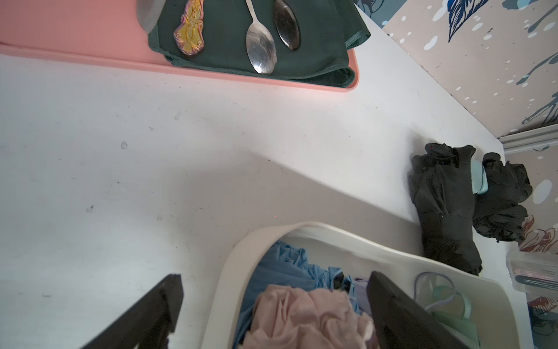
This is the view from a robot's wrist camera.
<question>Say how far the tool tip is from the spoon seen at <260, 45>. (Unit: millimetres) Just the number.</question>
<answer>218</answer>
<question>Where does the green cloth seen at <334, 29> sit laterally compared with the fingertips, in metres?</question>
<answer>right: 0.080</answer>
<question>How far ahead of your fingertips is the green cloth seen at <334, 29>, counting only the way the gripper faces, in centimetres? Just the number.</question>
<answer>25.7</answer>
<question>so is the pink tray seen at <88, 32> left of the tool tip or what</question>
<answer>Yes</answer>
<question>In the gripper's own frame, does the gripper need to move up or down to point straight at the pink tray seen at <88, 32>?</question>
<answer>up</answer>
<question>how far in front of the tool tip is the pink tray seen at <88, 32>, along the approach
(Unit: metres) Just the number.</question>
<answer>0.119</answer>
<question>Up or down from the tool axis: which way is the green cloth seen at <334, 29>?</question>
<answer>up</answer>
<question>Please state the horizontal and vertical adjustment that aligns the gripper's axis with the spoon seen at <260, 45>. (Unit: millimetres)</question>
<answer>left: 17, up: 106</answer>
